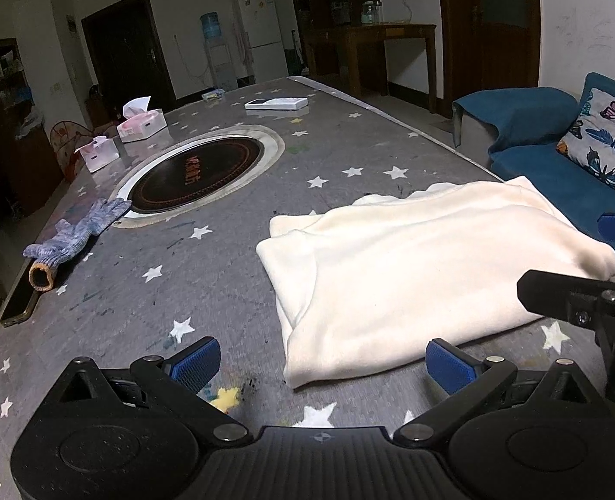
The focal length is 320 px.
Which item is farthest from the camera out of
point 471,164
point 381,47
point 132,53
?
point 132,53

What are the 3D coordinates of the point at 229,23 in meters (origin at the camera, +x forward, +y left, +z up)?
(3.710, 1.172, 3.297)

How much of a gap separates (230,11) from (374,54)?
2495 millimetres

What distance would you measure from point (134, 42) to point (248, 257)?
499.4cm

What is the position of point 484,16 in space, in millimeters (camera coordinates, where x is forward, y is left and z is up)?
(1526, -1199, 1653)

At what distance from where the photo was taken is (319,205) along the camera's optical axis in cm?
32.8

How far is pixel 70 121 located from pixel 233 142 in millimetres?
3975

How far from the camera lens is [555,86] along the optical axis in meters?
1.187

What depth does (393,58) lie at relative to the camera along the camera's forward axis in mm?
2539

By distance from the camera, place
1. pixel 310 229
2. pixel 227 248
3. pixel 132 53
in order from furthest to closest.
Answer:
pixel 132 53, pixel 227 248, pixel 310 229

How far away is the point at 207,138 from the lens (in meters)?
0.588

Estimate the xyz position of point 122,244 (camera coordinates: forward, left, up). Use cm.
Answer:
(34.8, 22.9, 0.9)

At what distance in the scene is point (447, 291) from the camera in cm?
18.7

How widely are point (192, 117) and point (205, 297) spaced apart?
0.678 meters

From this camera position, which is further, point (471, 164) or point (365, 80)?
point (365, 80)

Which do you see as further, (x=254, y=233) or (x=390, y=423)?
(x=254, y=233)

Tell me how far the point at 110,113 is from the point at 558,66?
16.150 ft

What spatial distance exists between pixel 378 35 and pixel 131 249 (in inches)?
86.42

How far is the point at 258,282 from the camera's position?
258 mm

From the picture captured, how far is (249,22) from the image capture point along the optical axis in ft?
11.420

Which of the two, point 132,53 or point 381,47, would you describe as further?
point 132,53

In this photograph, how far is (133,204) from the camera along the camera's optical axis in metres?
0.440

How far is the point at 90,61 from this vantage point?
127.53 inches
